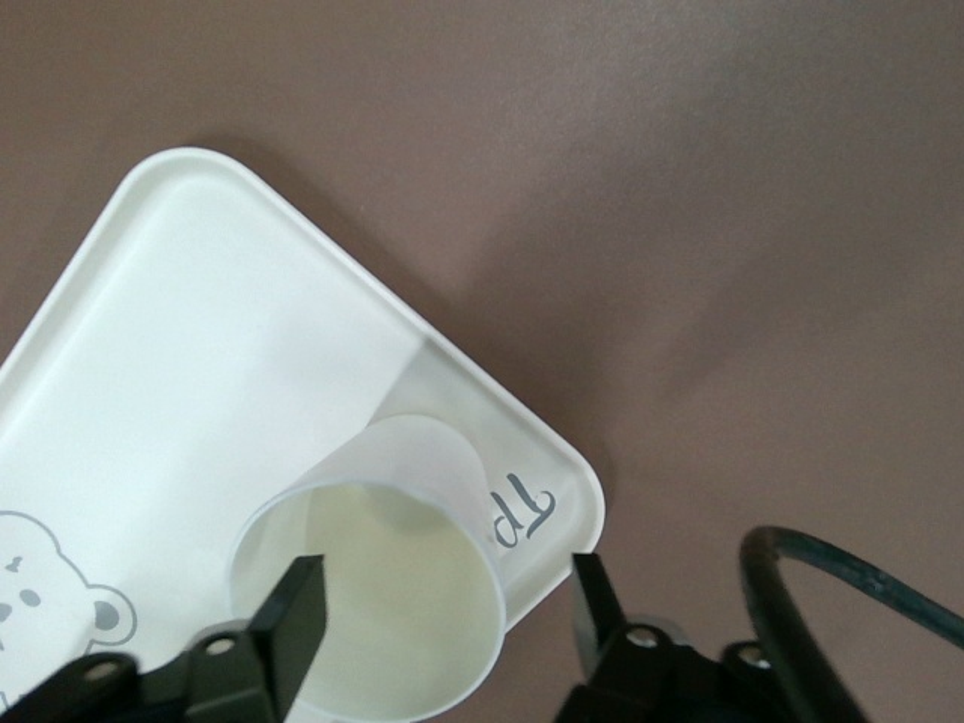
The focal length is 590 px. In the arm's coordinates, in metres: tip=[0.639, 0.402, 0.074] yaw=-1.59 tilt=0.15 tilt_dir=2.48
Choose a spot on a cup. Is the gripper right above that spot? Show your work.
Cup: at (393, 508)
Where the gripper would land: (473, 468)
Offset right in the picture ≈ -0.032 m
Offset up in the picture ≈ -0.015 m
Picture right, in the arm's axes = (cos(yaw), sin(yaw)) = (cos(-1.59), sin(-1.59)) = (-0.019, -1.000)
Picture up, in the arm's axes = (-sin(yaw), cos(yaw)) = (1.000, -0.019)
Move = offset right · picture right + offset up · picture up = -0.032 · (-0.019, -1.000) + (-0.015) · (1.000, -0.019) = (-0.014, 0.032) m
New position = tip + move = (0.639, 0.402) + (-0.014, 0.032) = (0.625, 0.434) m
Distance to move = √((-0.014)² + 0.032²) = 0.035 m
Lined up (within 0.02 m)? 0.035 ≥ 0.02, so no
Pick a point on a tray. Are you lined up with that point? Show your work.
Tray: at (208, 347)
Where the gripper would land: (473, 468)
Offset right in the picture ≈ -0.104 m
Offset up in the picture ≈ 0.050 m
Picture right, in the arm's axes = (cos(yaw), sin(yaw)) = (cos(-1.59), sin(-1.59)) = (-0.019, -1.000)
Picture up, in the arm's axes = (-sin(yaw), cos(yaw)) = (1.000, -0.019)
Move = offset right · picture right + offset up · picture up = -0.104 · (-0.019, -1.000) + 0.050 · (1.000, -0.019) = (0.052, 0.103) m
New position = tip + move = (0.639, 0.402) + (0.052, 0.103) = (0.691, 0.505) m
Distance to move = √(0.052² + 0.103²) = 0.115 m
Lined up (within 0.02 m)? 0.115 ≥ 0.02, so no
